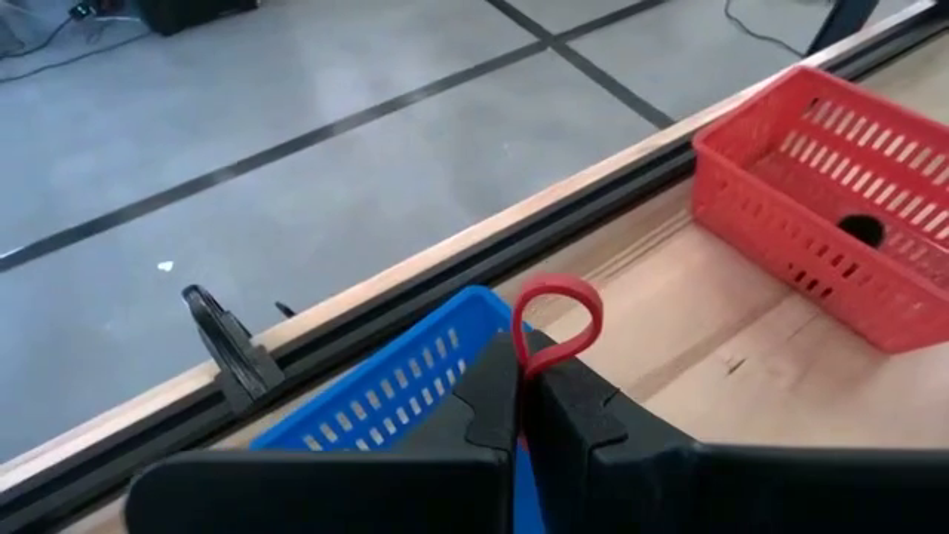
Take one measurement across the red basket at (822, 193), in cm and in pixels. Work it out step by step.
Actual size ≈ 11.5 cm
Opposite edges: (790, 284), (909, 112)
Size in the image = √((909 - 790)² + (284 - 112)²) = 209 px
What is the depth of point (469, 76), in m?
1.871
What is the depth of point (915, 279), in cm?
20.0
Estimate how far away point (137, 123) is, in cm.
177.1
